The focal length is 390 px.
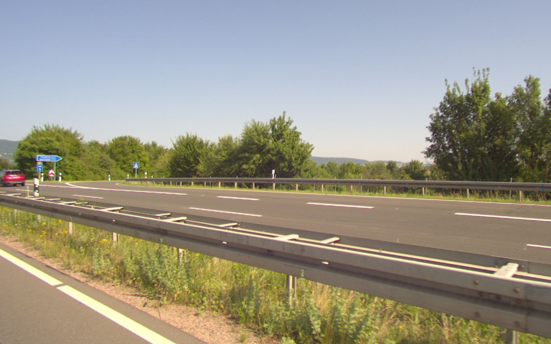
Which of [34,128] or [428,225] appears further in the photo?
[34,128]

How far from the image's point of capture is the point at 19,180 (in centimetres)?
3545

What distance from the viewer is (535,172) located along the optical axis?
67.0ft

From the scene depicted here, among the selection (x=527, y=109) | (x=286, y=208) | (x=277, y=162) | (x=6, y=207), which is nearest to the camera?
(x=6, y=207)

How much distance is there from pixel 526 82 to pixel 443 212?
1121cm

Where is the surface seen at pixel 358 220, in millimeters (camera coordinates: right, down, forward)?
(2366, 1351, 10913)

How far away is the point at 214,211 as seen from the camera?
1410 cm

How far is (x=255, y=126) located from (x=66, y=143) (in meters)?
48.1

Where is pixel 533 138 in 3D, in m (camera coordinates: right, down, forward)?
(12.17, -1.54, 17.42)

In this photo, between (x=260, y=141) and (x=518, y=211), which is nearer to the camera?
(x=518, y=211)

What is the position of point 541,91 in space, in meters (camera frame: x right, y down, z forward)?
(12.76, -3.77, 17.65)

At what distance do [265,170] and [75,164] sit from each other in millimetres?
46178

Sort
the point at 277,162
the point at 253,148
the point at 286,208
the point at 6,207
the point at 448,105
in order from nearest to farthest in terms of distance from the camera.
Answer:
the point at 6,207, the point at 286,208, the point at 448,105, the point at 277,162, the point at 253,148

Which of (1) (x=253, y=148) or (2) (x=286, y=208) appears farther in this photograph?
(1) (x=253, y=148)

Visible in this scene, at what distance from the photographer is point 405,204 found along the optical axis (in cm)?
1403

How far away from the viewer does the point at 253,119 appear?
104ft

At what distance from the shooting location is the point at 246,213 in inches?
528

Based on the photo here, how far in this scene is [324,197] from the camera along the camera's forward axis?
1789 centimetres

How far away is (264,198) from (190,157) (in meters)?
25.1

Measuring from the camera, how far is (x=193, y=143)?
1675 inches

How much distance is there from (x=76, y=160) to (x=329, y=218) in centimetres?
6732

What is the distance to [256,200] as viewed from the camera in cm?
1770

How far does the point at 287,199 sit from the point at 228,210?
13.3ft
